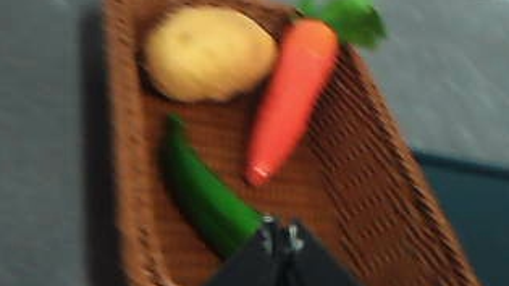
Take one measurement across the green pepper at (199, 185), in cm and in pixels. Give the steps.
Actual size ≈ 2.7 cm
Endpoints: (177, 205), (214, 173)
Size in the image = √((214 - 177)² + (205 - 173)²) = 49 px
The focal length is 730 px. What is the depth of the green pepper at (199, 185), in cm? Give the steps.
Distance = focal length × actual size / size in the image = 730 × 2.7 / 49 = 40.2 cm
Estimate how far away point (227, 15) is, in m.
0.490
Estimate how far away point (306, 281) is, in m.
0.104
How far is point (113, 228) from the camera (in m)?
0.395
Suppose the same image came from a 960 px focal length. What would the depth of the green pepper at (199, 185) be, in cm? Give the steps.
Distance = focal length × actual size / size in the image = 960 × 2.7 / 49 = 52.9 cm
